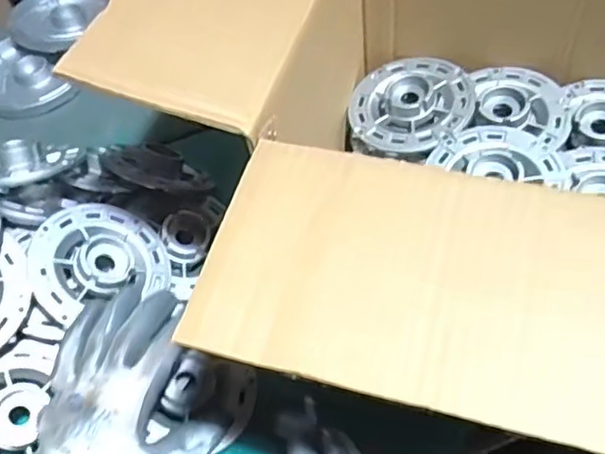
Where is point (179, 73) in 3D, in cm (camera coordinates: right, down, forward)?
(-7.6, -9.5, 37.4)

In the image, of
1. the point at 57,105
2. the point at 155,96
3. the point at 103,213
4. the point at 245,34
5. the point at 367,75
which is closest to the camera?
the point at 155,96

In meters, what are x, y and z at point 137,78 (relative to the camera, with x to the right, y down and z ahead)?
(-0.100, -0.090, 0.367)

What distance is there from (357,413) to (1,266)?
0.297 m

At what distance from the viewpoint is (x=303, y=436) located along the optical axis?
0.406 meters

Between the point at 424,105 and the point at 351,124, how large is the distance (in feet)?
0.217

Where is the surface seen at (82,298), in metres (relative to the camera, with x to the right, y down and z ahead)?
(-0.169, 0.055, 0.466)

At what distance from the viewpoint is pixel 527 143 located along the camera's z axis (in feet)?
1.622

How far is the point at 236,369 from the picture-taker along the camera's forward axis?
48.3cm

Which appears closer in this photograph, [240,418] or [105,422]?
[105,422]

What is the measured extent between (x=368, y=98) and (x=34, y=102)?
0.403 meters

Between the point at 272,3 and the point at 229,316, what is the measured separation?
0.765ft

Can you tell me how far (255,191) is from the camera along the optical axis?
0.324 m

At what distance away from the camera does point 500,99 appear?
524 millimetres

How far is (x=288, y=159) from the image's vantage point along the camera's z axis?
1.090 ft

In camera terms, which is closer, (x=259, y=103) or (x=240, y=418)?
(x=259, y=103)

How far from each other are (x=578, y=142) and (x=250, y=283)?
0.345m

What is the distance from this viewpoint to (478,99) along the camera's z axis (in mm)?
529

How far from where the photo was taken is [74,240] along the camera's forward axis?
486 millimetres

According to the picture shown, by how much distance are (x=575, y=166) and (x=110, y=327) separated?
14.95 inches

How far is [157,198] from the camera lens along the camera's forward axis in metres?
0.570

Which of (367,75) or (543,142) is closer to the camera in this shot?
(543,142)

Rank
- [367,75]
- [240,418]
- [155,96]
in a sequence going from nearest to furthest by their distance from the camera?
[155,96] → [240,418] → [367,75]
